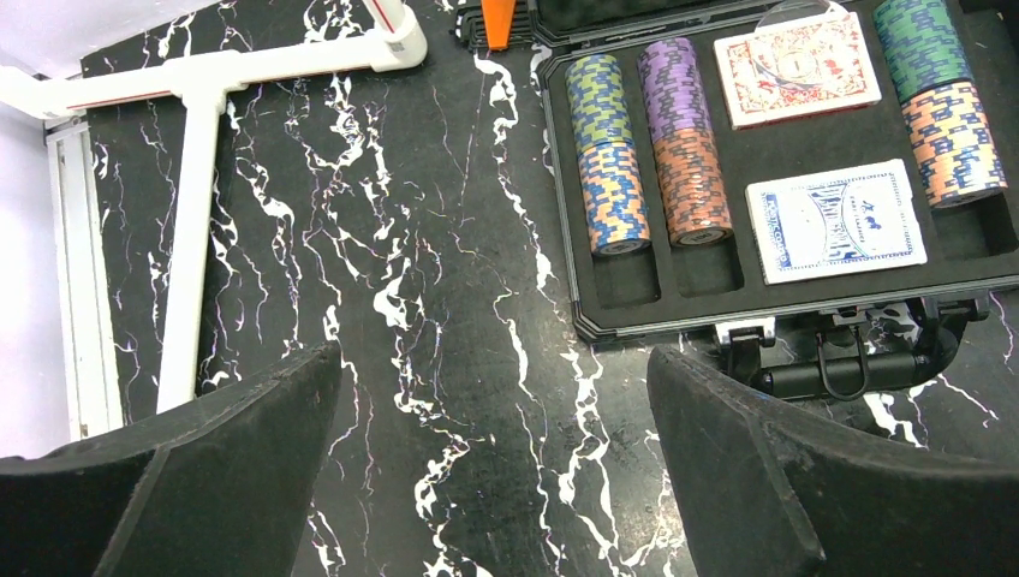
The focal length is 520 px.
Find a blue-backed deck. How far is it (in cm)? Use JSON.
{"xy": [835, 219], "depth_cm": 31.7}
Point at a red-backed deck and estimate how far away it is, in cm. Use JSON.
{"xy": [796, 67], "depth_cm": 33.5}
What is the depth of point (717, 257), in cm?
35.0
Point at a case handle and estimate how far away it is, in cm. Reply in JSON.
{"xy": [841, 367], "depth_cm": 33.3}
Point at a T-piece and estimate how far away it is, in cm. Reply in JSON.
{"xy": [194, 90], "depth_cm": 45.9}
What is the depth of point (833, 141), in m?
0.33
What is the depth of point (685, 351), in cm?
37.5
